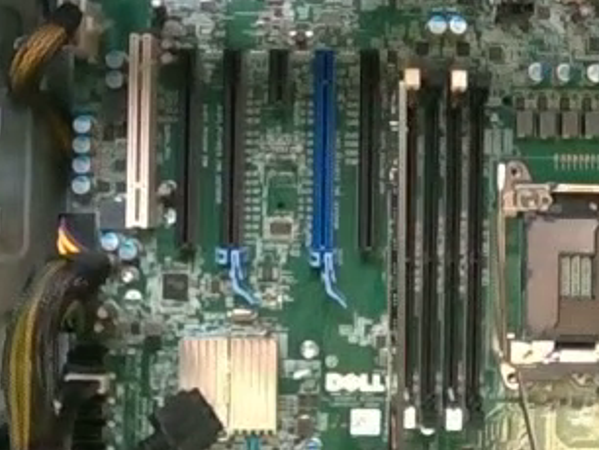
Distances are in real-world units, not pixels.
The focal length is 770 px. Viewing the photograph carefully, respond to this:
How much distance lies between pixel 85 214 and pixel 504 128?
0.637 ft

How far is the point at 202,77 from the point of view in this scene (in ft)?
1.162

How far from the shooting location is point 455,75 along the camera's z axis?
330mm

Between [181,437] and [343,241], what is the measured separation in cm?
11.2

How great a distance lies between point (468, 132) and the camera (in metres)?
0.346

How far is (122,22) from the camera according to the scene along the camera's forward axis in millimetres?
355

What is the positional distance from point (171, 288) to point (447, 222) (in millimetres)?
130

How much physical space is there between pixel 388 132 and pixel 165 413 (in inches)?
6.13

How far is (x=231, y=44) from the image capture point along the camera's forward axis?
13.92 inches

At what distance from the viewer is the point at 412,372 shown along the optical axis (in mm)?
350

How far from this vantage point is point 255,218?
0.356 meters

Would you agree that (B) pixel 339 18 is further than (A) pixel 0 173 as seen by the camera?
Yes

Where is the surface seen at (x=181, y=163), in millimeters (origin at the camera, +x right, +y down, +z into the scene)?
(-53, -28, 349)

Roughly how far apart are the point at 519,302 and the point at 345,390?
8.9 centimetres

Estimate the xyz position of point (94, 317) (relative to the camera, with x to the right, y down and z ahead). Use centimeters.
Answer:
(-9.2, 4.2, 35.4)

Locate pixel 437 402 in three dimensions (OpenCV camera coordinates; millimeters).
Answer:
(62, 79, 347)

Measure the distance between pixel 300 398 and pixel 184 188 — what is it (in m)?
0.109

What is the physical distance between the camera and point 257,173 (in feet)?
1.165

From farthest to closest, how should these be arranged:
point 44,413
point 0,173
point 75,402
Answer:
point 75,402
point 0,173
point 44,413

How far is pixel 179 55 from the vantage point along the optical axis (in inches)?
13.66

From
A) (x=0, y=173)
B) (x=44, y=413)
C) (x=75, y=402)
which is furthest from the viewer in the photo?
(x=75, y=402)

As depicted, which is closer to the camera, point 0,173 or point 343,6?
point 0,173
